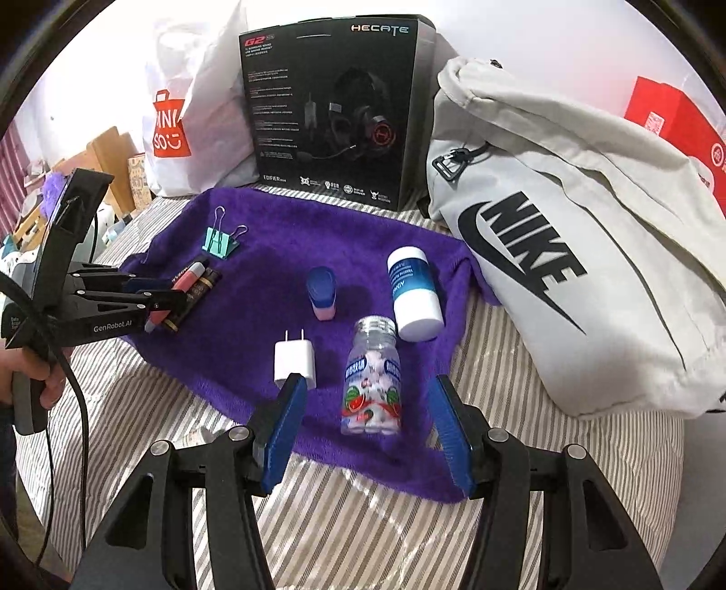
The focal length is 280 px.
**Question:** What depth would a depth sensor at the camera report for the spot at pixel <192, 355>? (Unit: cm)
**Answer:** Around 20 cm.

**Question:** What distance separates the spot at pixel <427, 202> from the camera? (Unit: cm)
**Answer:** About 33 cm.

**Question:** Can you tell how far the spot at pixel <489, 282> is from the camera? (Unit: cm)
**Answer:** Roughly 22 cm from the viewpoint.

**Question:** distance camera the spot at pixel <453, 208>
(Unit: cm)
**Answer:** 24 cm, roughly.

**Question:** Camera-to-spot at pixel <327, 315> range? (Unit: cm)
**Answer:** 22 cm from the camera.

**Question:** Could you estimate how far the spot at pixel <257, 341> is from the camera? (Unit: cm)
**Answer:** 22 cm or so.

